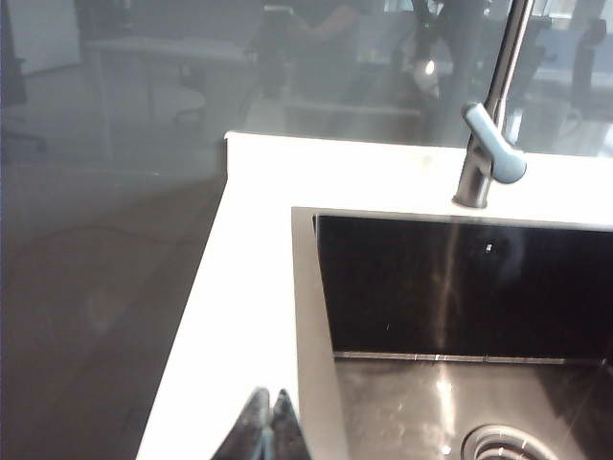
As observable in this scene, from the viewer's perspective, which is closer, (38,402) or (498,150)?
(498,150)

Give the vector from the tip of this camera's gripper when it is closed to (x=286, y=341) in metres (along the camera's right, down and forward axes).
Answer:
(-0.009, 0.037, 0.198)

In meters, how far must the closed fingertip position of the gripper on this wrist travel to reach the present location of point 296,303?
0.23

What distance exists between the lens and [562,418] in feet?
1.72

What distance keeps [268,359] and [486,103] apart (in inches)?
17.12

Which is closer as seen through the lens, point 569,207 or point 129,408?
point 569,207

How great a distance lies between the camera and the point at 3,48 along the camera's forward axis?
0.53 metres

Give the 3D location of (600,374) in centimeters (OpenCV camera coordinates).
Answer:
(39.3, 19.7, 59.9)

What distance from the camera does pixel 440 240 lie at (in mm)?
524

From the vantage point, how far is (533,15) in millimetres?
575

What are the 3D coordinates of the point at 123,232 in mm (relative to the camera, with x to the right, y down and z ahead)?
(-281, 2, 641)

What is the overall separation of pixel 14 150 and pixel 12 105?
0.196 feet

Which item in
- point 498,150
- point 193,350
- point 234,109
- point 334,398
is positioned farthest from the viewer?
point 234,109

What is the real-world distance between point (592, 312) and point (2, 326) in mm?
871

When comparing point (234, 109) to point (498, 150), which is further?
point (234, 109)

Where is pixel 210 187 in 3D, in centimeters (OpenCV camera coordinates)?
(-15.0, -6.3, 62.5)

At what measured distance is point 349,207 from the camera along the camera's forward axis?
1.741 feet

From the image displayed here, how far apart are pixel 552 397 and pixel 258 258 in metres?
0.43

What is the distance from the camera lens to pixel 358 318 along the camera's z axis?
561 millimetres

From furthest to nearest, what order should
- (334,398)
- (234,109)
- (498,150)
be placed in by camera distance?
(234,109) > (498,150) > (334,398)

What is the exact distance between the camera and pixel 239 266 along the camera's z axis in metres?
0.38

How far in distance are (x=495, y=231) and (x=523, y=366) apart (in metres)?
0.21

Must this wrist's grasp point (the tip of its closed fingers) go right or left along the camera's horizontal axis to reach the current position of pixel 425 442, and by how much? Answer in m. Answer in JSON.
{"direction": "right", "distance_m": 0.131}

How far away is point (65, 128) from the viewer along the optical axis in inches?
22.67

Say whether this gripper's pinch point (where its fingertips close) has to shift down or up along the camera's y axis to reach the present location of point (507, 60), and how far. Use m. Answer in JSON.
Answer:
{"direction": "up", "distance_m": 0.237}

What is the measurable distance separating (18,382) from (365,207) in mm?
660

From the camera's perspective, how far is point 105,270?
2.177 feet
